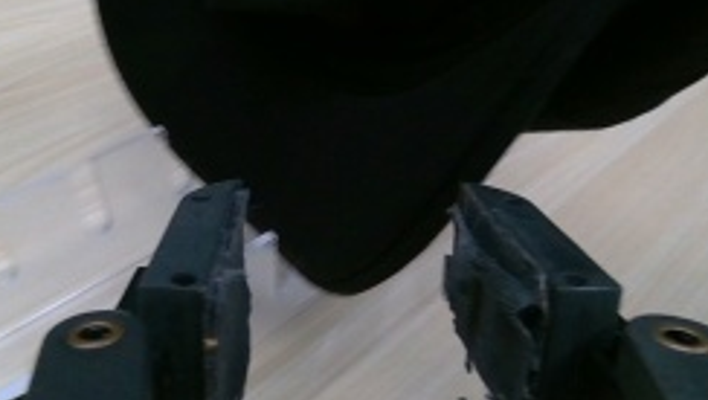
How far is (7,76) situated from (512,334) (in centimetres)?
34.5

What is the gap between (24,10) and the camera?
15.22 inches

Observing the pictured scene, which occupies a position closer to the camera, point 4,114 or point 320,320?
point 320,320

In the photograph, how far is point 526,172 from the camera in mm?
357

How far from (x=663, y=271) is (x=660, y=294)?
0.02m

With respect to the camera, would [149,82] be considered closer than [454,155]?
No

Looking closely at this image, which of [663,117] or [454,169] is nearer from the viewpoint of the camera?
[454,169]

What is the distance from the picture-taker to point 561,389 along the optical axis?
80 millimetres

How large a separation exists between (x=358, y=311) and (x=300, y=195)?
9.0 cm

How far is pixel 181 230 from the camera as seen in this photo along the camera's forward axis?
0.09 metres

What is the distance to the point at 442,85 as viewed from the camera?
16.4 cm

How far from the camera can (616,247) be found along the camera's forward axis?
12.84 inches

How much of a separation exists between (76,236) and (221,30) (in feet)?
0.31

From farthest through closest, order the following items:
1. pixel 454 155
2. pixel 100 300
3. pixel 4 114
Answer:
pixel 4 114, pixel 100 300, pixel 454 155

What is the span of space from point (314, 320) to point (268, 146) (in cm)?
9.3

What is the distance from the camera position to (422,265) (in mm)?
297

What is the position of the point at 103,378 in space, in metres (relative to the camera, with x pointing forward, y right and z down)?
(0.061, -0.025, 0.018)

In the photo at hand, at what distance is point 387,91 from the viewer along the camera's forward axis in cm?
17.4

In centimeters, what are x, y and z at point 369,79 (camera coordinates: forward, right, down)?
(17.7, 0.4, -3.4)

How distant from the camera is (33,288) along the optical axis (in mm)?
226

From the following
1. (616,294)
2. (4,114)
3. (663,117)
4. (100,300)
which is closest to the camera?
(616,294)

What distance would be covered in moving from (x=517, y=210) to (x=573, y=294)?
0.080 feet

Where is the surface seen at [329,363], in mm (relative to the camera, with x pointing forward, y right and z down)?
(253, -10, 66)
